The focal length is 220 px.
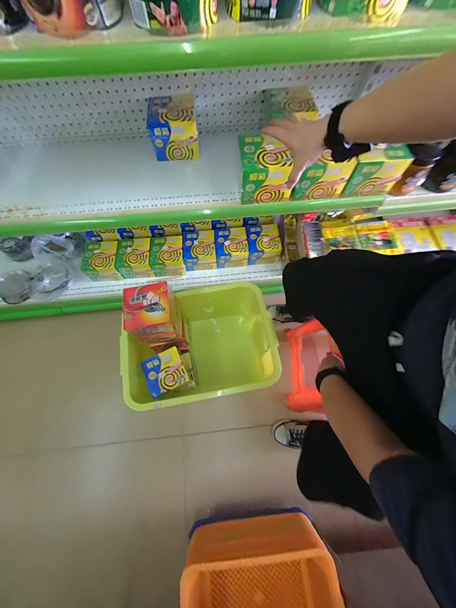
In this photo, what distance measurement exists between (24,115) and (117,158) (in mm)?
257

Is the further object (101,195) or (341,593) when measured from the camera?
(101,195)

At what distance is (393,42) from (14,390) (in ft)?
6.604

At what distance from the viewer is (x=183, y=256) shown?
91.9 cm

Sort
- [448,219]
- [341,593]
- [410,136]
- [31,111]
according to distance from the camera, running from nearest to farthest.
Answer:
[410,136]
[341,593]
[31,111]
[448,219]

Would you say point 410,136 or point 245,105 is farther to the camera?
point 245,105

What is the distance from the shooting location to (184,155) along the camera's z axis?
0.682 meters

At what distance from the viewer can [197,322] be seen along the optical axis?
1045 millimetres

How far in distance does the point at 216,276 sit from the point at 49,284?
27.49 inches

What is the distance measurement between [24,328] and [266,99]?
189.7cm

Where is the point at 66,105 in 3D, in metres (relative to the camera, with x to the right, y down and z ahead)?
(-0.478, -0.587, 0.661)

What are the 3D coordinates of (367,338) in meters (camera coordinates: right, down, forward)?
(0.290, 0.071, 0.463)

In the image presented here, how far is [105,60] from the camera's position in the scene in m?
0.341

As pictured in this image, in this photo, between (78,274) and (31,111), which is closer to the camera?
(31,111)

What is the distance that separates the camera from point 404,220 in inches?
40.75

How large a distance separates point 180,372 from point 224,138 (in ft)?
2.748

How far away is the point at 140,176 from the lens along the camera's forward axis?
882mm

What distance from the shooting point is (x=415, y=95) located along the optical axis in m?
0.277

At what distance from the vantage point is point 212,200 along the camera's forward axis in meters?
0.638

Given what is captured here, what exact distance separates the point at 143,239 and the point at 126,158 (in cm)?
29.1

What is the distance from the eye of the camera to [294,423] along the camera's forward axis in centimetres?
88.3

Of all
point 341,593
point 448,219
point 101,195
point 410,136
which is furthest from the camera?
point 448,219

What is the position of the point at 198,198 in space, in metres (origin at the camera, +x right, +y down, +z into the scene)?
(-0.084, -0.303, 0.639)
